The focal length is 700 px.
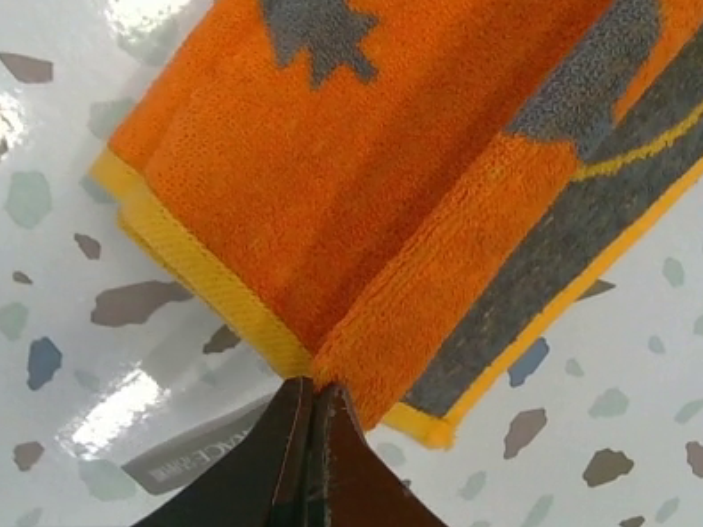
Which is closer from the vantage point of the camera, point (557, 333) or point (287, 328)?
point (287, 328)

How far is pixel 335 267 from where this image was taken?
19.0cm

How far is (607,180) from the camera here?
0.210 meters

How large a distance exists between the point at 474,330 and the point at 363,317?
7.5 centimetres

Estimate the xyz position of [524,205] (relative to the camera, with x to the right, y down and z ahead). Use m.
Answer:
(0.035, -0.012, 0.141)

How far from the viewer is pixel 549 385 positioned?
0.767ft

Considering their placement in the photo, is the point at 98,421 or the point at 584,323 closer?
the point at 98,421

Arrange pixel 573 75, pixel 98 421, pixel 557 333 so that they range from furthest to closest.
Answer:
pixel 557 333
pixel 98 421
pixel 573 75

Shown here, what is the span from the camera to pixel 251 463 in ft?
0.317

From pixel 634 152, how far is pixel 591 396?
8.5 cm

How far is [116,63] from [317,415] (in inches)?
4.51

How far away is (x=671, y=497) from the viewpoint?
0.845 feet

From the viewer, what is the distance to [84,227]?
190 millimetres

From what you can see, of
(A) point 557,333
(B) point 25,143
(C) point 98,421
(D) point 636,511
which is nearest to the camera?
(B) point 25,143

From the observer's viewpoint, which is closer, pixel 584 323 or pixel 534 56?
pixel 534 56

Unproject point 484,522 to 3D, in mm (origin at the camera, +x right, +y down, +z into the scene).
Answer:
(47, 91, 242)

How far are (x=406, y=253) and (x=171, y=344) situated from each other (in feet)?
0.300

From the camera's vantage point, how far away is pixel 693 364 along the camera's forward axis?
24.4cm

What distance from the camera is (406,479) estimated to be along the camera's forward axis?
0.231 m

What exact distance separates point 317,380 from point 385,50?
0.301ft

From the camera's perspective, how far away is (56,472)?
8.06 inches

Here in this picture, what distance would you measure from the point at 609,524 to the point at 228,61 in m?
0.210

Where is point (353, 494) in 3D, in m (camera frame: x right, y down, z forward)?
(0.000, 0.029, 0.085)
